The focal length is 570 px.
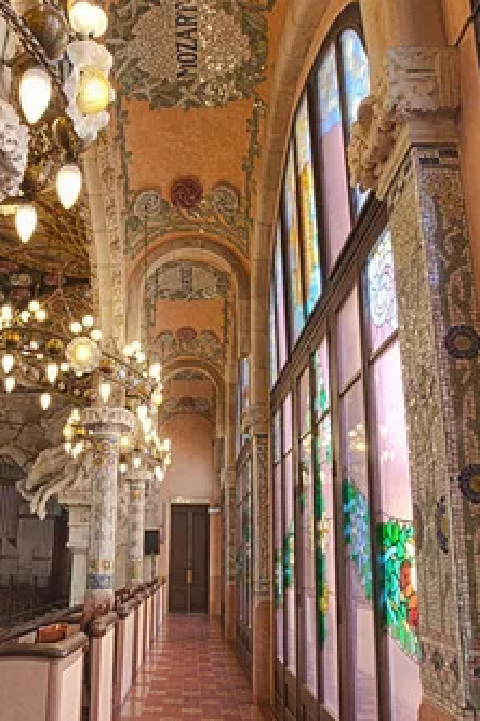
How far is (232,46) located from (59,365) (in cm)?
401

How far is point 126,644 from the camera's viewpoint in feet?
21.6

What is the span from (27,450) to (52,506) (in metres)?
2.80

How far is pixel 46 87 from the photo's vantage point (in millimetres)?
2187

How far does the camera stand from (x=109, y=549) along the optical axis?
7412mm

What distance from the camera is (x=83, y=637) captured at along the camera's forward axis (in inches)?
152

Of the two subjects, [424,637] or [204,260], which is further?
[204,260]

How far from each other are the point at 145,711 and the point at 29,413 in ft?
34.1

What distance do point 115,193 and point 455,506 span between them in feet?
23.2

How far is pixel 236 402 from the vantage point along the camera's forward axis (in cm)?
1269

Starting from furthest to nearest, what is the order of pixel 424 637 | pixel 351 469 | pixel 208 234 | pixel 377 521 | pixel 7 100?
pixel 208 234, pixel 351 469, pixel 377 521, pixel 7 100, pixel 424 637

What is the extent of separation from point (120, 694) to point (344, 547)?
386 cm

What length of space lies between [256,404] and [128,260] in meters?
3.33

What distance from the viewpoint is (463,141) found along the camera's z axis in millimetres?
2505

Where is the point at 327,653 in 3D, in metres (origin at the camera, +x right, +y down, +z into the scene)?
(0.70, 2.40, 4.61)

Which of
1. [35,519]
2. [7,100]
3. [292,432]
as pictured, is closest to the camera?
[7,100]

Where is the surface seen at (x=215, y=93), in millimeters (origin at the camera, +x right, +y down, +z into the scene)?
(-344, -3179, 7160)

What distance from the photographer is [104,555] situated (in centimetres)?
733

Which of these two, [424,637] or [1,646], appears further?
[1,646]

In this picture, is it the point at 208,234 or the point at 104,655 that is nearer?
the point at 104,655

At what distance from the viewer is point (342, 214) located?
15.4 feet

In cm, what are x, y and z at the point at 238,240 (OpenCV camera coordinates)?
(-7, -186, 928)

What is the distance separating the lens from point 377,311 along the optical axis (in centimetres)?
371
